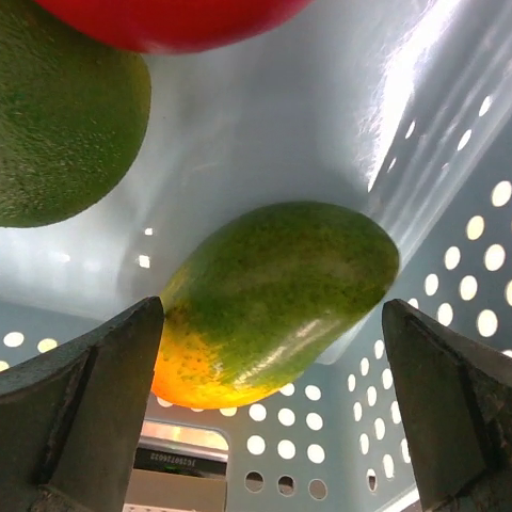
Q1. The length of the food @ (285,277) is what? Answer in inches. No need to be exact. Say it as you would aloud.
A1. Four inches.

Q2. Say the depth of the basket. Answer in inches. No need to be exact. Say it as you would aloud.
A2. Six inches.

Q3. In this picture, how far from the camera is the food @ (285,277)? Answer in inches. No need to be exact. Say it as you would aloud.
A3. Five inches.

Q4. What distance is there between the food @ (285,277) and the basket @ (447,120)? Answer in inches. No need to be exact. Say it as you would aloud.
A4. Three inches.

